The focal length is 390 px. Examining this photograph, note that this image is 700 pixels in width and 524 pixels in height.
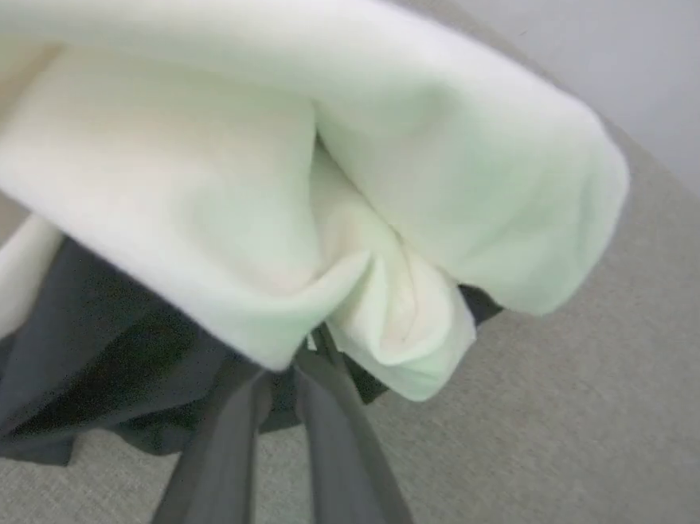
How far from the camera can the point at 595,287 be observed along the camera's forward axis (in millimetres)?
215

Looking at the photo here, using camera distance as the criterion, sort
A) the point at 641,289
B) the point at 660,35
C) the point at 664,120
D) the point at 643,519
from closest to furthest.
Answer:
the point at 643,519
the point at 641,289
the point at 660,35
the point at 664,120

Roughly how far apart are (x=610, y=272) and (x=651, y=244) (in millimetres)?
42

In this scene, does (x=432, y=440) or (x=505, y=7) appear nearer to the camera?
(x=432, y=440)

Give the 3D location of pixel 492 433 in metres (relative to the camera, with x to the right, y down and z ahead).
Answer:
(0.057, 0.070, 0.173)

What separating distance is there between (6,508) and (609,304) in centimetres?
26.9

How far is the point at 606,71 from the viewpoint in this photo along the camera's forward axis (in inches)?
14.09

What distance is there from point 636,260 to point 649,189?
56mm

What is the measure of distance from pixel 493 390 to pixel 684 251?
0.159m

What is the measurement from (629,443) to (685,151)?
30.0 centimetres

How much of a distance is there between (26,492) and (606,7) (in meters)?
0.458

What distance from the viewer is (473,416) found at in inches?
6.75

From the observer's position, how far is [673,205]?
26.2 cm

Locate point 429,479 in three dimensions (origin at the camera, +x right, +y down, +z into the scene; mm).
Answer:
(30, 84, 159)

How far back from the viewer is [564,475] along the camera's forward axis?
0.585ft

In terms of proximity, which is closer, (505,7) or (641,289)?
(641,289)

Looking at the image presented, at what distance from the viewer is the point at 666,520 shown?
0.191 metres

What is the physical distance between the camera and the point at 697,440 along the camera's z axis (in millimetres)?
209

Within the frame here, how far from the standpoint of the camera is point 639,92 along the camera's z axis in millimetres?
358

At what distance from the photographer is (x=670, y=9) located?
0.991 ft

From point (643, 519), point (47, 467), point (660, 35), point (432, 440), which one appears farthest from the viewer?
point (660, 35)

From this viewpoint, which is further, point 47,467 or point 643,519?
point 643,519

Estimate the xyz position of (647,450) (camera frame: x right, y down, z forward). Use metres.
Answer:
(0.133, 0.085, 0.197)
